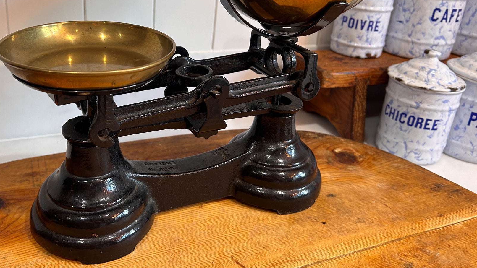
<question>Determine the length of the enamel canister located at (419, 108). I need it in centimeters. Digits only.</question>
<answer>15.5</answer>
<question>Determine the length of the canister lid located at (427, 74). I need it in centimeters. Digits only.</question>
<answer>10.4</answer>
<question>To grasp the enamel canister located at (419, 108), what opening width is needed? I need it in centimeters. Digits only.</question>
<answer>9.7</answer>
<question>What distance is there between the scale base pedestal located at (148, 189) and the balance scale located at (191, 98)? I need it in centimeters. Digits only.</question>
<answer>10.8</answer>
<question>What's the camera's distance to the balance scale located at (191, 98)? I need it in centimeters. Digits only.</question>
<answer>66.4</answer>
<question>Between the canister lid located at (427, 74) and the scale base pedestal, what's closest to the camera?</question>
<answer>scale base pedestal</answer>
